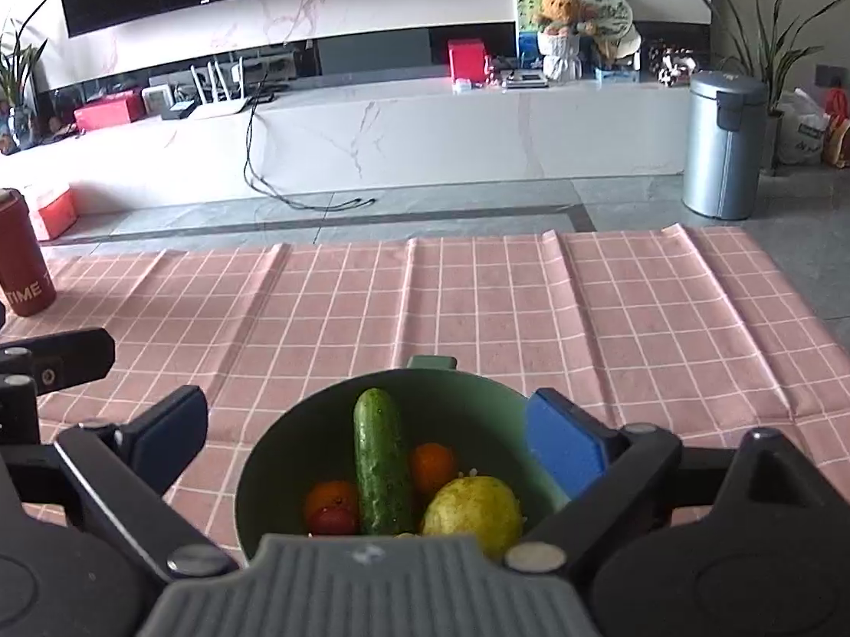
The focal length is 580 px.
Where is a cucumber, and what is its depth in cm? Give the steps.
Pixel: (384, 479)
Endpoints: (356, 464), (407, 459)
Apparent size = sqrt((407 - 356)**2 + (464 - 459)**2) = 51 px
Real size ~ 3.1 cm
Distance = focal length * real size / apparent size = 580 * 3.1 / 51 = 35.3 cm
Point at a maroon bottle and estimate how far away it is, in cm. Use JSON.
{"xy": [9, 251], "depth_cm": 61.9}
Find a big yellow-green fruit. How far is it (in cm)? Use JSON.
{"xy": [482, 507], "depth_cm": 29.7}
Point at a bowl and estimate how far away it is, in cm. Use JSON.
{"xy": [461, 410], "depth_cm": 37.3}
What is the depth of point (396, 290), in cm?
61.4
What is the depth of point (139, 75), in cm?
204.1
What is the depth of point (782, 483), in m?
0.069
